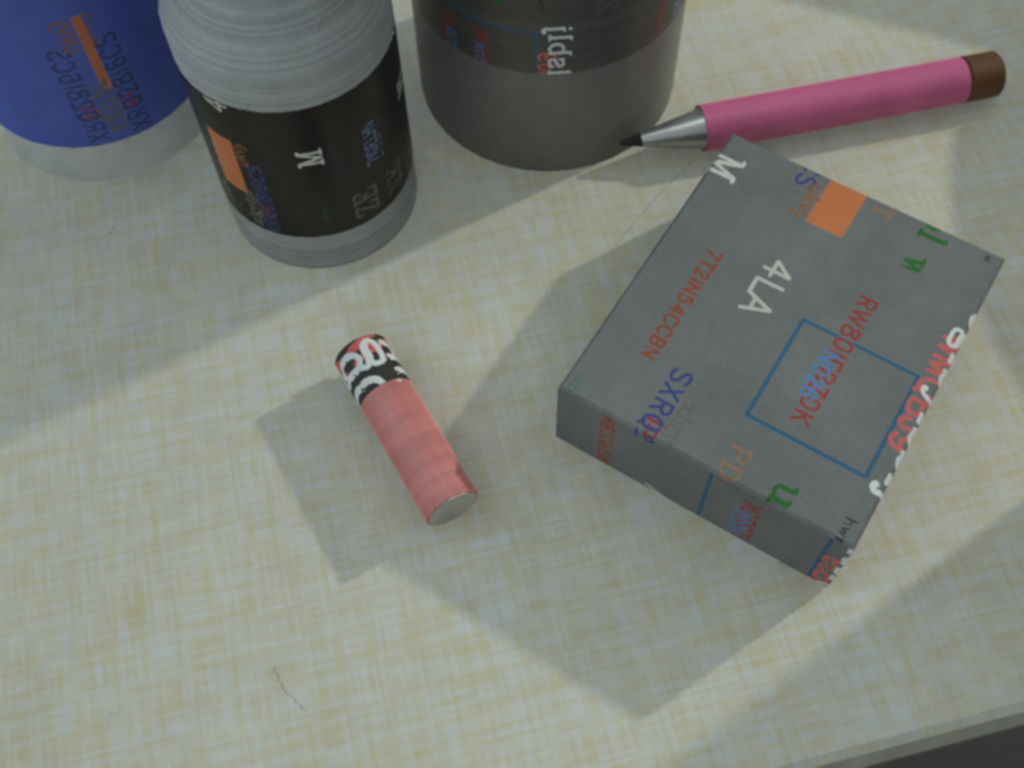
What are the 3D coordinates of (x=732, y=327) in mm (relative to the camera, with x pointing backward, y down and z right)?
(-282, -13, 52)

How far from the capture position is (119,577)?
284 mm

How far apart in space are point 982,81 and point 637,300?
0.438ft

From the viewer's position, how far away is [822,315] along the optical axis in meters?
0.283

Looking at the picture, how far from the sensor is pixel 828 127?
0.339 meters

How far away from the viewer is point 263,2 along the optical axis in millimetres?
250

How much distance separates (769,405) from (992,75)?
13.8 cm

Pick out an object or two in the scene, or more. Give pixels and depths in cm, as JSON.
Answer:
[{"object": "marker", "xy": [831, 103], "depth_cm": 33.3}]

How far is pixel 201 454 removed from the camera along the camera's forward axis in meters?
0.299

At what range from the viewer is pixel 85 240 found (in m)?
0.329

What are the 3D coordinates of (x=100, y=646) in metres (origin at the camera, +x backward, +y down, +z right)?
(-0.276, 0.061, -0.096)

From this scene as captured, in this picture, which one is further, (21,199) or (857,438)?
(21,199)

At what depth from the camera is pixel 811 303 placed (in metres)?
0.285

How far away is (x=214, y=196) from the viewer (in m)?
0.336

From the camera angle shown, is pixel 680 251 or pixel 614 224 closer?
pixel 680 251

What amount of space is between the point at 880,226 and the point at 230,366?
6.68 inches

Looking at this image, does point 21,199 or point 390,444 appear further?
point 21,199

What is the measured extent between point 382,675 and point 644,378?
91mm
